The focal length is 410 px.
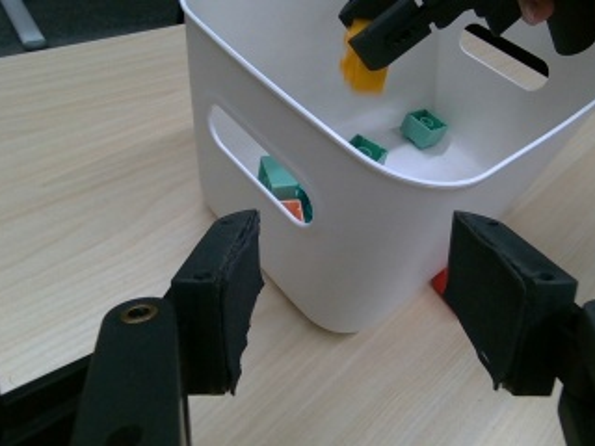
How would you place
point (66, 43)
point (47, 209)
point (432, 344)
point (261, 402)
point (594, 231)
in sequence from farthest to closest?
point (66, 43) → point (594, 231) → point (47, 209) → point (432, 344) → point (261, 402)

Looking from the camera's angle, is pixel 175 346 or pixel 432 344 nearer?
pixel 175 346

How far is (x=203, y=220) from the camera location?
30.0cm

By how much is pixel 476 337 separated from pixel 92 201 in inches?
11.19

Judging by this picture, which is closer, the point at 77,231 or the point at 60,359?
the point at 60,359

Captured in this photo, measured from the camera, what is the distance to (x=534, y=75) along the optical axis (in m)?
0.54

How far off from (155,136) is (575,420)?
348mm

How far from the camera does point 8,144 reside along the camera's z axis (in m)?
0.32

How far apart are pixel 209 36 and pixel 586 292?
32.8 centimetres

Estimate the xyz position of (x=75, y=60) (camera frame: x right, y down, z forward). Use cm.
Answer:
(-21.4, -15.8, 40.2)

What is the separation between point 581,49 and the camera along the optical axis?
0.24 metres

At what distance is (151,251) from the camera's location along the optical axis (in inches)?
10.92

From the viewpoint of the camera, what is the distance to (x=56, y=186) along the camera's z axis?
0.30 m

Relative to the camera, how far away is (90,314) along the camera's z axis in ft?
0.80

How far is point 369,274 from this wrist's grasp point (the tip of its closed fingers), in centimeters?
8.0

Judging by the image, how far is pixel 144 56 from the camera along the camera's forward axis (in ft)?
1.39

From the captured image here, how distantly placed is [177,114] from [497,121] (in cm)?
28.6

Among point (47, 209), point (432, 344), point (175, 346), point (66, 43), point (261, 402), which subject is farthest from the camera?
point (66, 43)

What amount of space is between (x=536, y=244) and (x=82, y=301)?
344 millimetres

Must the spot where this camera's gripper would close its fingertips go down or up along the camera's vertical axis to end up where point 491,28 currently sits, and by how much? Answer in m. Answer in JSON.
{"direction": "up", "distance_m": 0.118}

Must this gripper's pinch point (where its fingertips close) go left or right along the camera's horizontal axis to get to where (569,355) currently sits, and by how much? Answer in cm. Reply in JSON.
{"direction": "right", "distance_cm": 3.0}

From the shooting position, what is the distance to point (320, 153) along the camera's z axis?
0.512ft

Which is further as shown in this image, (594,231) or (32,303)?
(594,231)

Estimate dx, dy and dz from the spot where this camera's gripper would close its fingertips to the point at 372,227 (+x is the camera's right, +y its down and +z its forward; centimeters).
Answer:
(1.4, -0.6, 4.8)

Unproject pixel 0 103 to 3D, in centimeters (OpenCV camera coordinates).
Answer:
(-24.6, -10.0, 34.9)

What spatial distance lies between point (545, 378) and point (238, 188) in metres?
0.18

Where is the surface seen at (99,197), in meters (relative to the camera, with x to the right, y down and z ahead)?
(-0.143, -0.018, 0.300)
